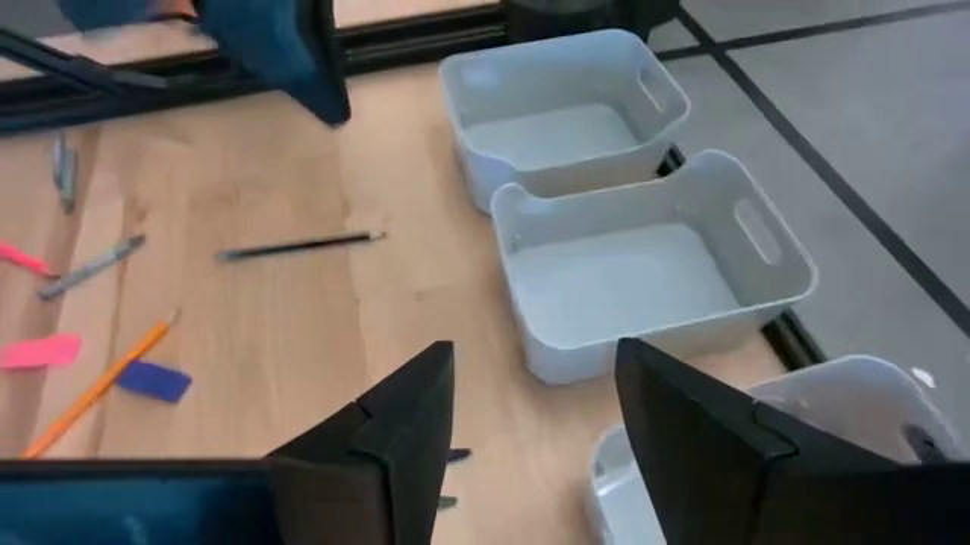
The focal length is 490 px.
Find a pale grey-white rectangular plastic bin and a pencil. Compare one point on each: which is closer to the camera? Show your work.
Pale grey-white rectangular plastic bin: at (664, 262), depth ≈ 41.2 cm
Pencil: at (88, 398), depth ≈ 35.1 cm
Depths: 35.1 < 41.2
Answer: pencil
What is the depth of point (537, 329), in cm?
38.2
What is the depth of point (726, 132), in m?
1.723
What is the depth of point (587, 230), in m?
0.413
